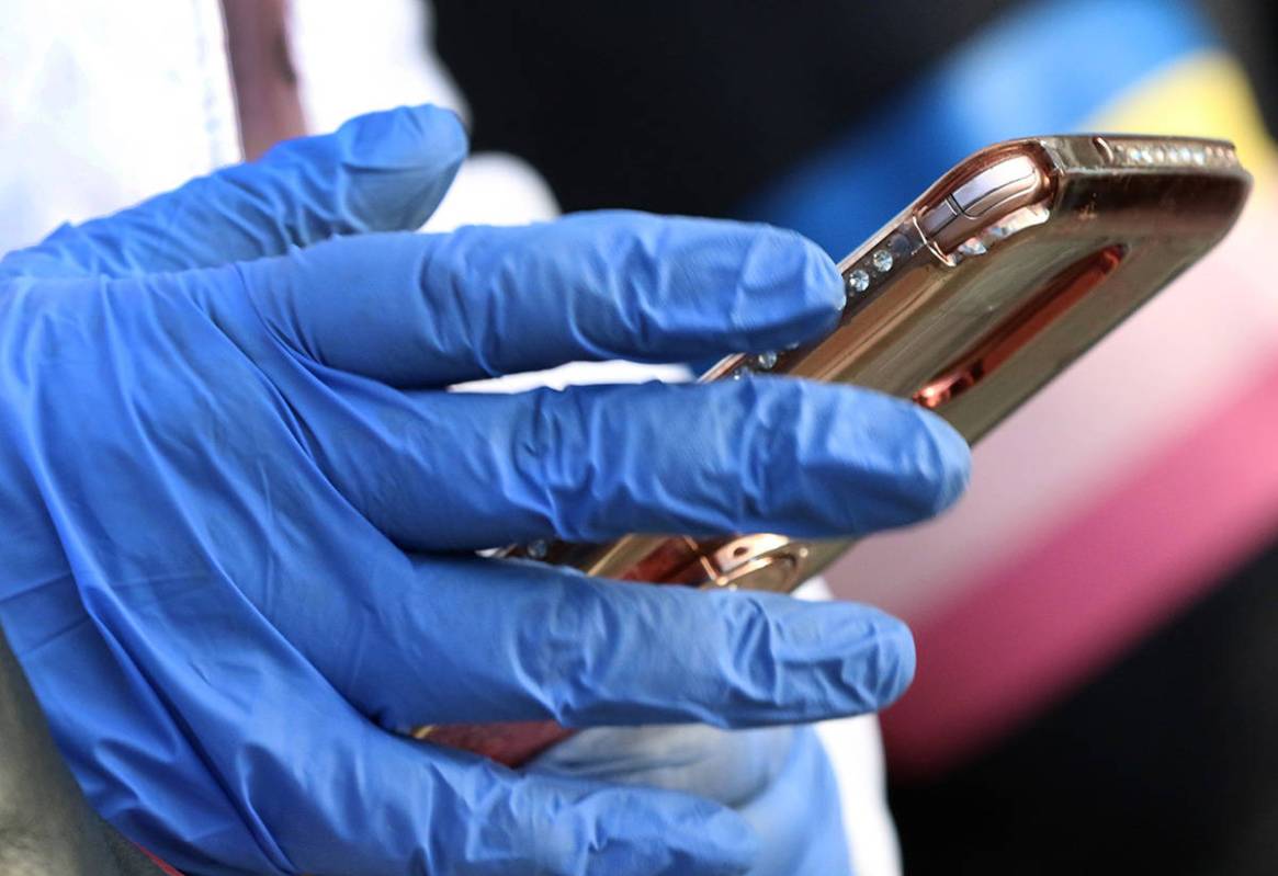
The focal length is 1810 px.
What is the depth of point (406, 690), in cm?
23.7
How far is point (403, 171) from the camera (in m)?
0.277
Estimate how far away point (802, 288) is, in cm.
22.2
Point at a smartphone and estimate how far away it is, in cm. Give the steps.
Pixel: (951, 326)
Opposite edges: (433, 741), (1213, 140)
Span in pixels = √((1213 - 433)² + (741 - 140)²) = 985 px
Actual span ≈ 13.0 cm
Depth = focal length × actual span / span in pixels = 1810 × 13.0 / 985 = 23.9 cm
